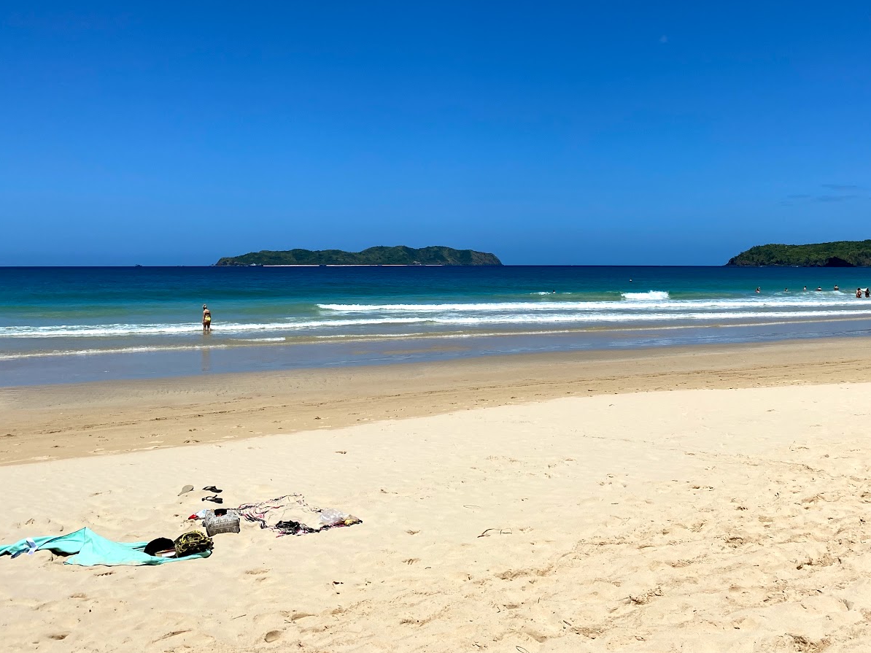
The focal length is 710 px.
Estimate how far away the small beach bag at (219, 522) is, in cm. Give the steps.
Edges: (204, 526), (239, 520)
True span ~ 30.2 cm
Span in pixels = sqrt((239 - 204)**2 + (526 - 520)**2) = 36 px
Depth = focal length * true span / span in pixels = 710 * 30.2 / 36 = 595.6 cm
